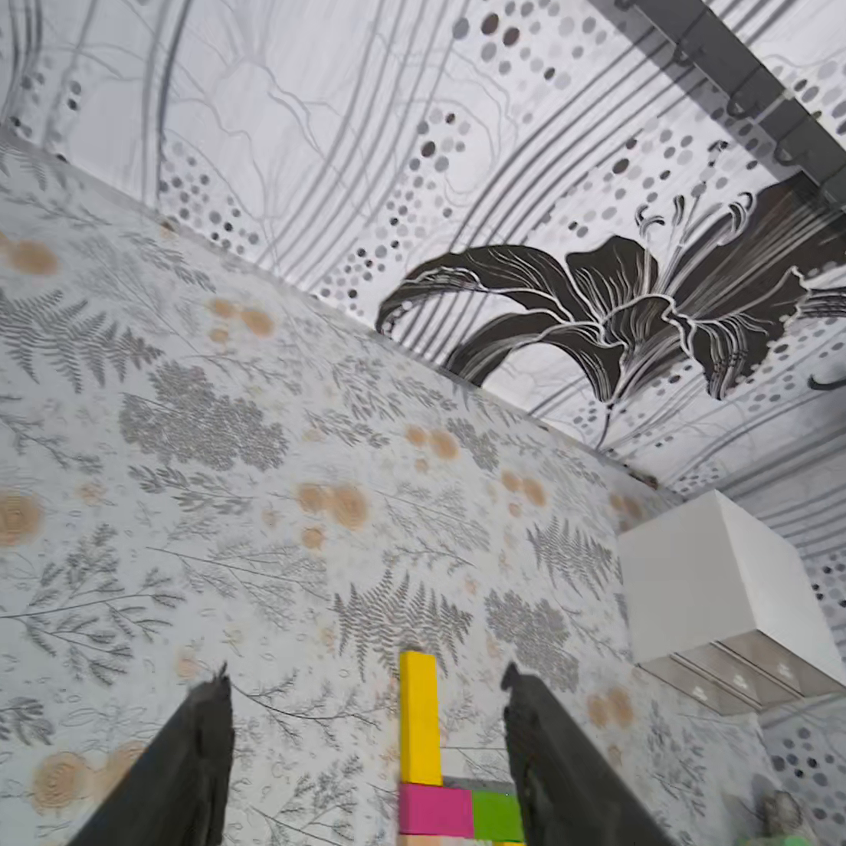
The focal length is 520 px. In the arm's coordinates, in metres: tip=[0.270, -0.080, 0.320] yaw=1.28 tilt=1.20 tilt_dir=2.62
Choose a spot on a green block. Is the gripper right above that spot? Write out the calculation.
Green block: at (501, 804)
Spot straight below the gripper: (97, 800)
Gap right in the image ~ 0.010 m
Gap up in the image ~ -0.015 m
Image right, in the arm's axes = (cos(yaw), sin(yaw)) = (cos(1.28), sin(1.28)) = (0.287, 0.958)
Image up, in the arm's axes = (-sin(yaw), cos(yaw)) = (-0.958, 0.287)
Move = gap right * image right + gap up * image up = 0.010 * (0.287, 0.958) + (-0.015) * (-0.958, 0.287) = (0.017, 0.005) m
Goal = tip + move = (0.270, -0.080) + (0.017, 0.005) = (0.287, -0.075) m
Length of the move = sqrt(0.017**2 + 0.005**2) = 0.018 m
Lined up (within 0.02 m)? 0.018 < 0.02, so yes
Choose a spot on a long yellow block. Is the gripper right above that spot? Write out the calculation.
Long yellow block: at (420, 667)
Spot straight below the gripper: (97, 800)
Gap right in the image ~ 0.234 m
Gap up in the image ~ 0.093 m
Image right, in the arm's axes = (cos(yaw), sin(yaw)) = (cos(1.28), sin(1.28)) = (0.287, 0.958)
Image up, in the arm's axes = (-sin(yaw), cos(yaw)) = (-0.958, 0.287)
Move = gap right * image right + gap up * image up = 0.234 * (0.287, 0.958) + 0.093 * (-0.958, 0.287) = (-0.022, 0.251) m
Goal = tip + move = (0.270, -0.080) + (-0.022, 0.251) = (0.248, 0.171) m
Length of the move = sqrt((-0.022)**2 + 0.251**2) = 0.252 m
Lined up (within 0.02 m)? 0.252 >= 0.02, so no
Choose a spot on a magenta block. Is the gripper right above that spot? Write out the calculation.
Magenta block: at (435, 811)
Spot straight below the gripper: (97, 800)
Gap right in the image ~ 0.241 m
Gap up in the image ~ -0.001 m
Image right, in the arm's axes = (cos(yaw), sin(yaw)) = (cos(1.28), sin(1.28)) = (0.287, 0.958)
Image up, in the arm's axes = (-sin(yaw), cos(yaw)) = (-0.958, 0.287)
Move = gap right * image right + gap up * image up = 0.241 * (0.287, 0.958) + (-0.001) * (-0.958, 0.287) = (0.070, 0.231) m
Goal = tip + move = (0.270, -0.080) + (0.070, 0.231) = (0.340, 0.151) m
Length of the move = sqrt(0.070**2 + 0.231**2) = 0.241 m
Lined up (within 0.02 m)? 0.241 >= 0.02, so no
